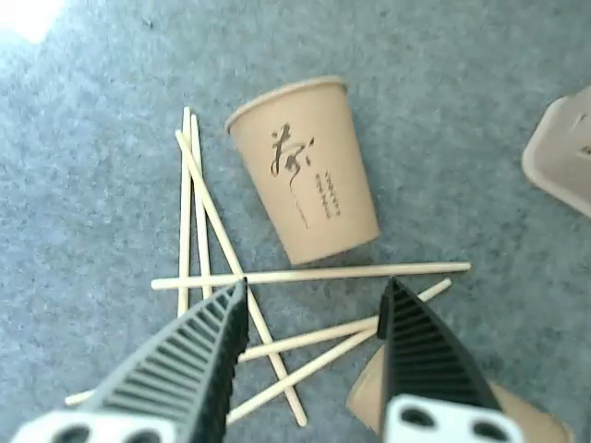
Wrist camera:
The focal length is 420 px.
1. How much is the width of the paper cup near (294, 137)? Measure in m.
0.051 m
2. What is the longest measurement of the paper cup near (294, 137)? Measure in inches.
2.9 in
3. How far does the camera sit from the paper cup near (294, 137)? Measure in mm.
181 mm
